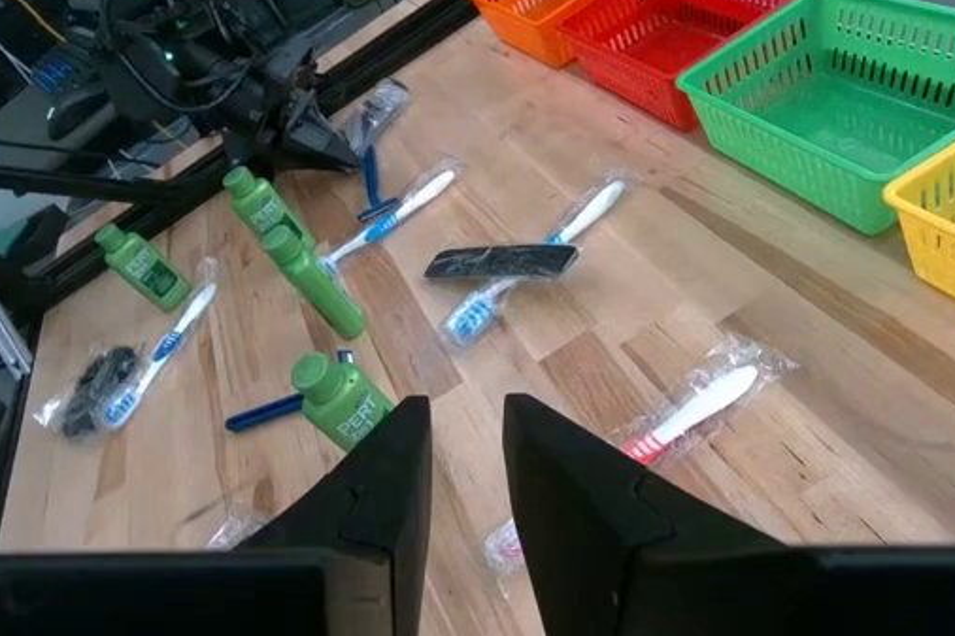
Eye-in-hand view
How far does the yellow bin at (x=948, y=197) sit to either side of the jaws (meters)? Positive means right.
0.234

In gripper-forward terms, how far away is the yellow bin from the tips (meters)?
0.185

